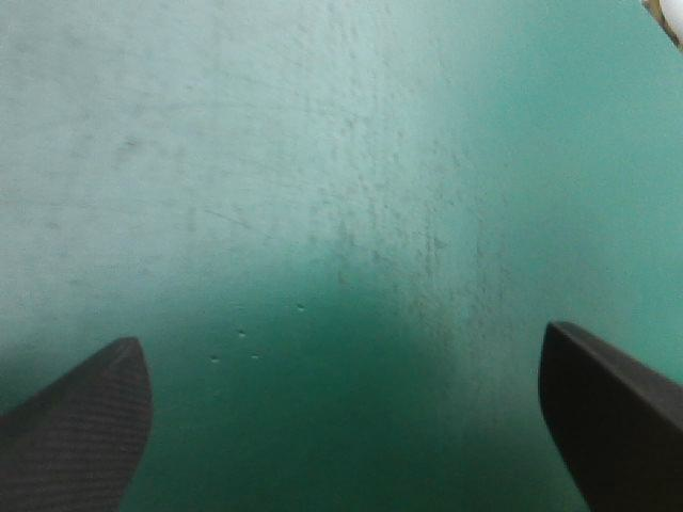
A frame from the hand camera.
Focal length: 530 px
Query: Say whether point 158,248 sits closer to the lens than the bare teal-green cover located at 321,161 does.
Options: No | Yes
Result: Yes
Query: Out of point 123,164 and point 439,336, which is closer in?
Options: point 123,164 | point 439,336
Result: point 123,164
Query: Judging from the image, how far is point 581,105 from the bare teal-green cover located at 321,161?
Options: 159.3 centimetres | 35.3 centimetres | 75.0 centimetres
Result: 35.3 centimetres
Query: Estimate how far point 439,336 lies from point 189,444 in the physical scene.
Options: 15.1 centimetres | 22.3 centimetres
Result: 15.1 centimetres
Query: For my depth test, please say which of point 315,193 and point 189,444 is the farther object.
Options: point 315,193 | point 189,444
Result: point 315,193
Query: Is it point 581,105 or point 441,75 that's farther from the camera?
Options: point 581,105 | point 441,75
Result: point 581,105
